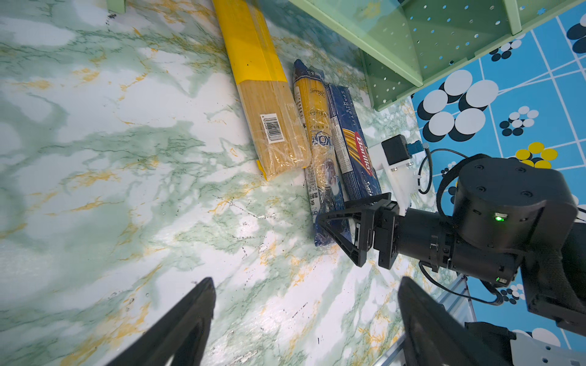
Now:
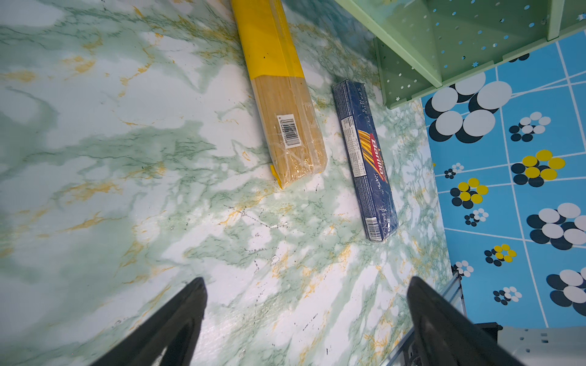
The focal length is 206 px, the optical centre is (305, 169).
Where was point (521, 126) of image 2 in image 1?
[511, 121]
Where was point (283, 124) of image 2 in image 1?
[266, 122]
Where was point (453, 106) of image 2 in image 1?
[444, 107]
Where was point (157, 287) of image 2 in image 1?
[150, 266]
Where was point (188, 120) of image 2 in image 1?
[180, 121]
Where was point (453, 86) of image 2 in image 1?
[442, 88]
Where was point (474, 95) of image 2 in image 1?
[463, 95]
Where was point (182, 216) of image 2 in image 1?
[173, 203]
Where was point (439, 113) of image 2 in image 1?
[431, 115]
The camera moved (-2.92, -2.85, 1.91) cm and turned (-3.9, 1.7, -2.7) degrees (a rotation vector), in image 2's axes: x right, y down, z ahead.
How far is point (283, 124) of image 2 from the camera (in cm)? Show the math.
In image 1: (266, 122)
Lens distortion: small
With the camera's turn undone = (266, 122) rotated by (3.9, -1.7, 2.7) degrees = (262, 105)
Disparity in x = 262 − 283 = -21 px
Pixels from centre = 262 − 305 = -43 px
Depth = (focal length × move right − pixels from centre × move ahead) ÷ disparity = (206 × (-2.92) − (-43) × 1.91) ÷ (-21) = (-601.52 − (-82.13)) ÷ (-21) = -519.39 ÷ (-21) = 24.7 cm
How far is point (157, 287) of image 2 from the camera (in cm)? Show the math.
In image 1: (150, 266)
Lens distortion: small, but non-square pixels can throw off triangulation
Depth ≈ 16.9 cm
